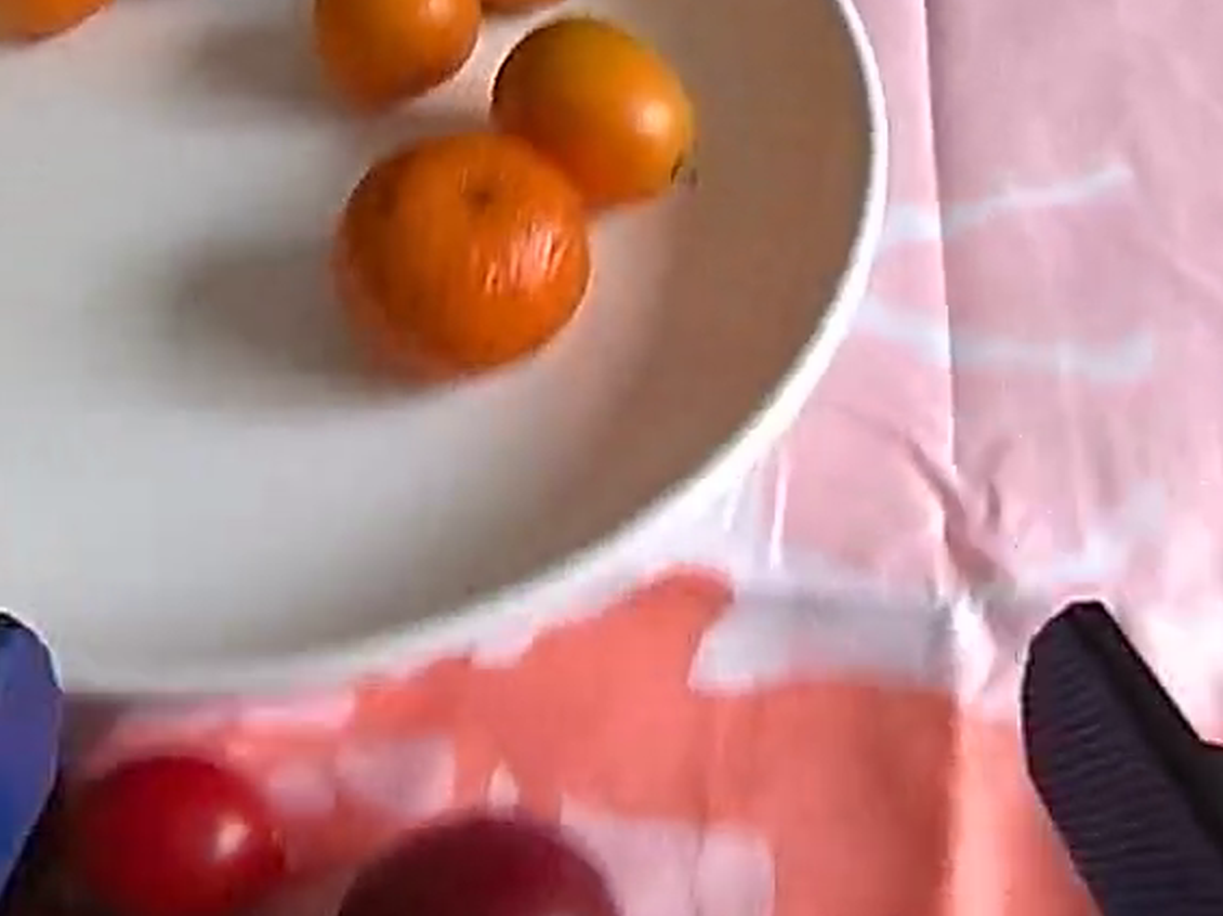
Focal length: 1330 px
Q1. will need to grip the large orange mandarin near (x=464, y=243), how wide is it
Answer in cm.
A1. 4.4

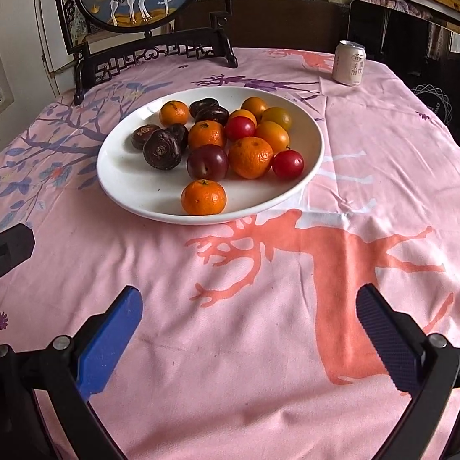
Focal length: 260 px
Q2. will need to grip the red tomato near (x=288, y=164), how wide is it
Answer in cm.
A2. 3.1

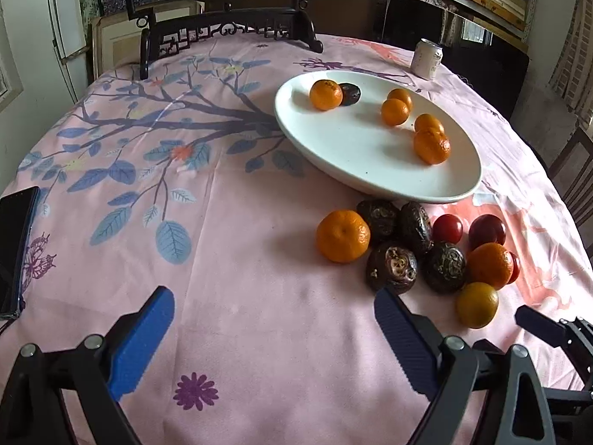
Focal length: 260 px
Q3. will need to grip the tangerine near (x=343, y=235), how wide is it
Answer in cm.
A3. 3.8

